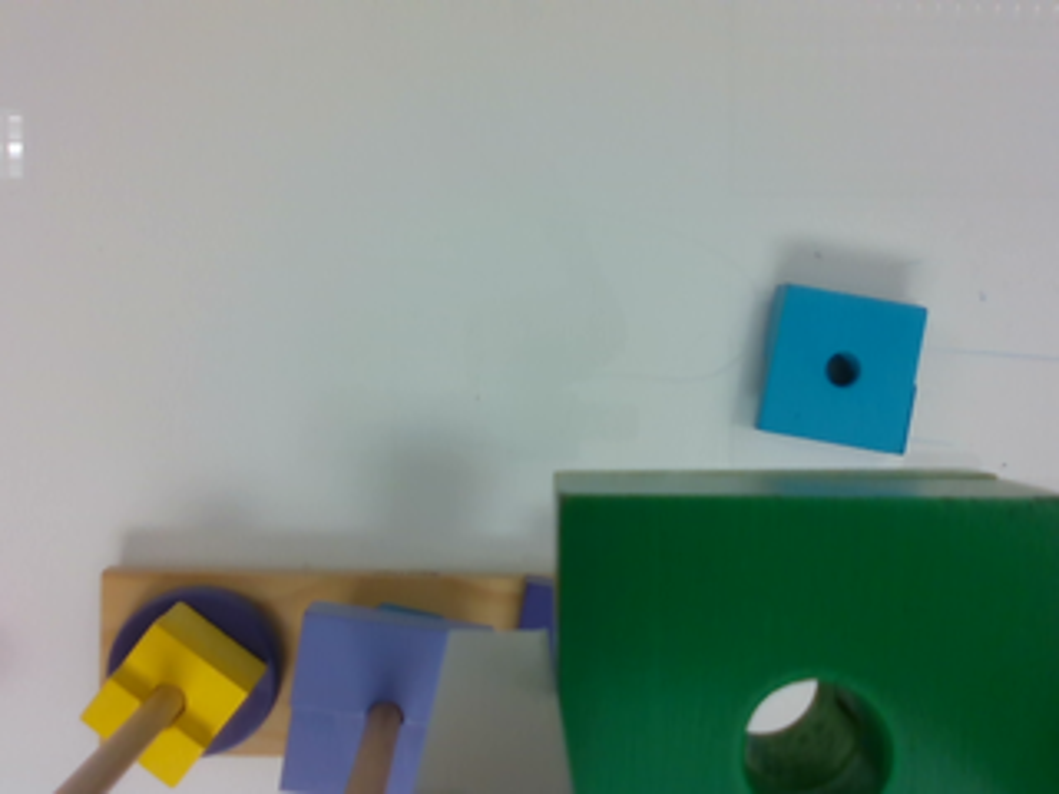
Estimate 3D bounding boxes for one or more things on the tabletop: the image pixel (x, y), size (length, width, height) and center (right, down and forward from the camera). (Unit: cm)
1. blue block: [842, 368], [7.3, 7.0, 2.6], [14.8, -1.4, 49.5] cm

